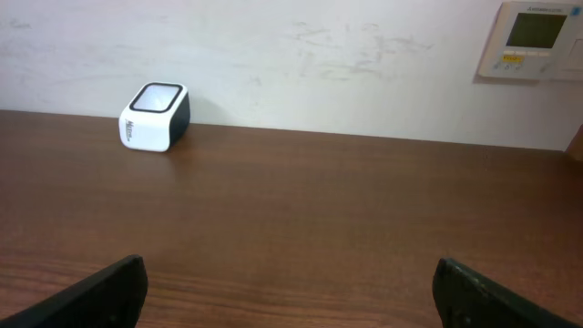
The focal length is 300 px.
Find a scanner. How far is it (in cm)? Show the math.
Pixel: (156, 116)
Opposite edges: (119, 117), (189, 117)
Size in pixels = 189 - 119 = 70 px
Real size ≈ 12.0 cm
Depth = focal length * real size / size in pixels = 300 * 12.0 / 70 = 51.4 cm
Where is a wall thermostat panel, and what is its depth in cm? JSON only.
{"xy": [534, 41], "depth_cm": 51.6}
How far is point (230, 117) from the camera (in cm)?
62.6
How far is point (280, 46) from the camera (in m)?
0.551
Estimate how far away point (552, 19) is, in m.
0.498
